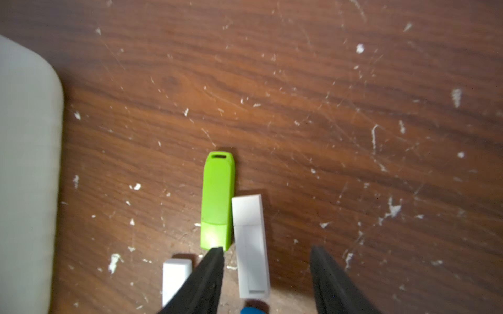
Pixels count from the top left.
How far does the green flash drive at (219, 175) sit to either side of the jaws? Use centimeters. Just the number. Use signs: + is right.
-3.1
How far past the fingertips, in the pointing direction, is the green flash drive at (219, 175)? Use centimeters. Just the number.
3.6
